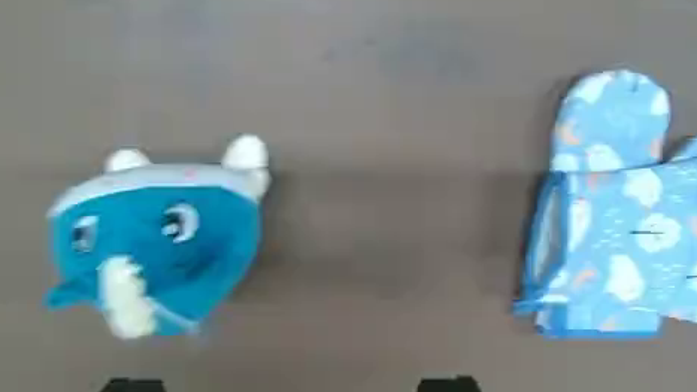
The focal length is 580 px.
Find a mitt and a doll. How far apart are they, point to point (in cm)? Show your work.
Mitt: at (635, 213), depth ≈ 52.3 cm
Doll: at (155, 251), depth ≈ 34.8 cm
Gap in the image plane ≈ 38.3 cm
Depth gap = 52.3 − 34.8 = 17.5 cm
Straight-line distance = √(gap in the image plane² + depth gap²) = √(38.3² + 17.5²) = 42.1 cm
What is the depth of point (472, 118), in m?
0.532
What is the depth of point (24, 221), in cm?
51.3
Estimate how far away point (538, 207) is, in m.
0.542
